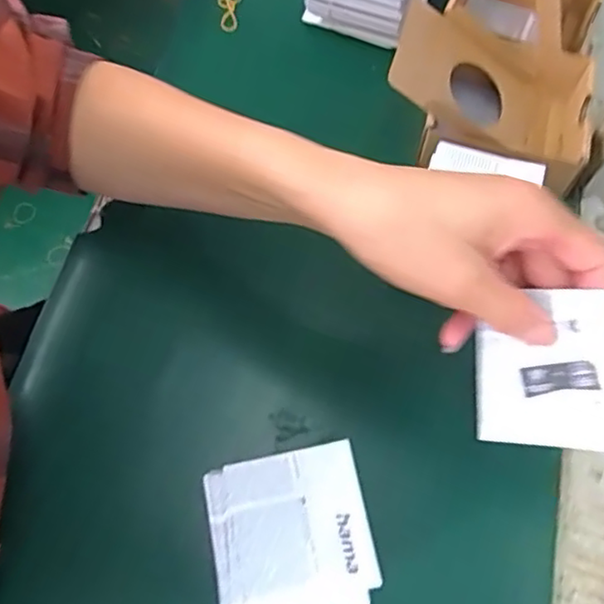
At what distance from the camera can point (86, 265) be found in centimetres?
46.8

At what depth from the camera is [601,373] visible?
30.8 centimetres

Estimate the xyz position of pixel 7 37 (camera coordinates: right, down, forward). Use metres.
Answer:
(-0.159, -0.143, 0.325)

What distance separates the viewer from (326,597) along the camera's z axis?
1.136 feet

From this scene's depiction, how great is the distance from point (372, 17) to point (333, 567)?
0.41 metres

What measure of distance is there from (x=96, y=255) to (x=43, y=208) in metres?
0.89

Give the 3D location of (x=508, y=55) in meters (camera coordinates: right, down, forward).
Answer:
(0.155, -0.190, 0.485)

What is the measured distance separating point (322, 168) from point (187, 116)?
0.300 feet

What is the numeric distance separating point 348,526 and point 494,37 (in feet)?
1.20

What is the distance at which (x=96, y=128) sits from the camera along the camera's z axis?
1.173 ft

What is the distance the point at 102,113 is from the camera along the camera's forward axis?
0.35 metres

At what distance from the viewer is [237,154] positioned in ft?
1.03

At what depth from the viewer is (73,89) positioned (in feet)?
1.17

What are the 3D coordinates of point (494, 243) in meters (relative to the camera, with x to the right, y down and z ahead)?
(0.084, -0.027, 0.287)

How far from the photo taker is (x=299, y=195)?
30.1 cm

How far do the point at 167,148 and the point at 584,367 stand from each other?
23.8 centimetres

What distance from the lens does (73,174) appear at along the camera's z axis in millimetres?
386

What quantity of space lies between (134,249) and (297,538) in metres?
0.24
